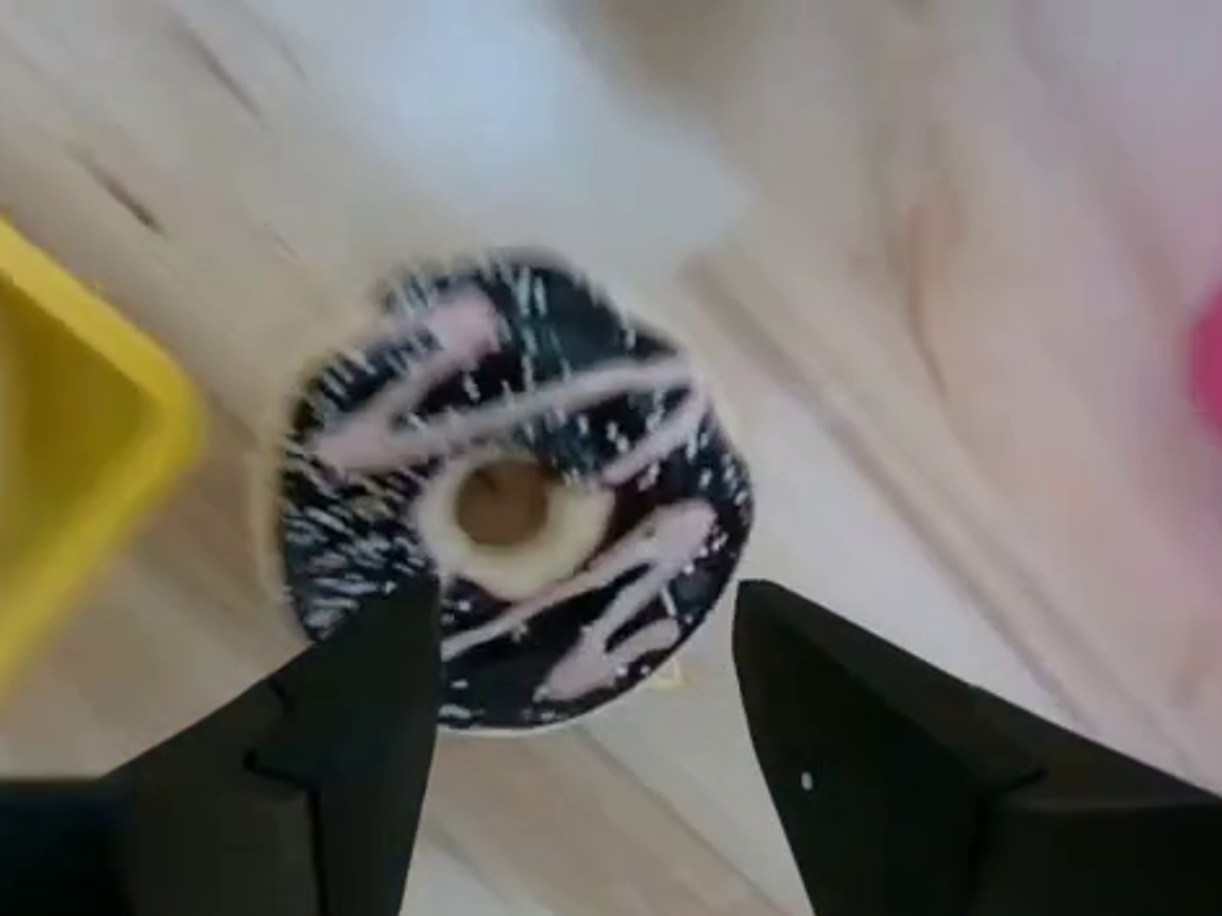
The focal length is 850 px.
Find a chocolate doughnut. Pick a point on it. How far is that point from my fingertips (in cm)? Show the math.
Where the fingertips would meet: at (593, 611), depth ≈ 10.9 cm
Chocolate doughnut: at (502, 369), depth ≈ 12.7 cm
Ahead = object depth - fingertip depth = 12.7 - 10.9 = 1.8 cm
Right of the fingertips ≈ -1.2 cm
Down from the fingertips ≈ -3.3 cm
Straight-line distance = sqrt(ahead^2 + right^2 + down^2) = sqrt(1.8^2 + (-1.2)^2 + (-3.3)^2) = 3.9 cm
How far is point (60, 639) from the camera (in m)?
0.158
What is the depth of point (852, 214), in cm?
15.9
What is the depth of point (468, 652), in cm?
13.6
